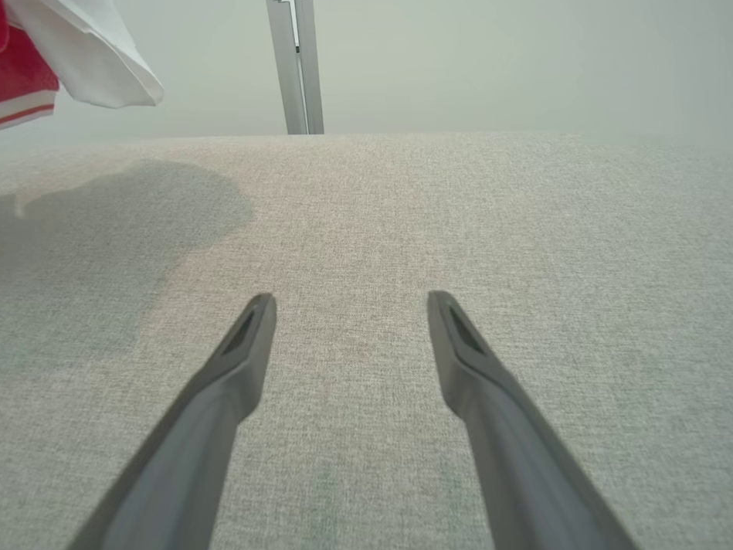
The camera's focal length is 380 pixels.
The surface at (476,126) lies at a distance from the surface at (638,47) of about 0.268 m.
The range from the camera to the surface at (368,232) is 0.253 m.
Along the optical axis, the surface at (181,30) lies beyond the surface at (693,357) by 0.440 m.
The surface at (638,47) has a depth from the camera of 0.624 m.
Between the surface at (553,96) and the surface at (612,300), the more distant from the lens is the surface at (553,96).
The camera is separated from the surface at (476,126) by 0.719 m.
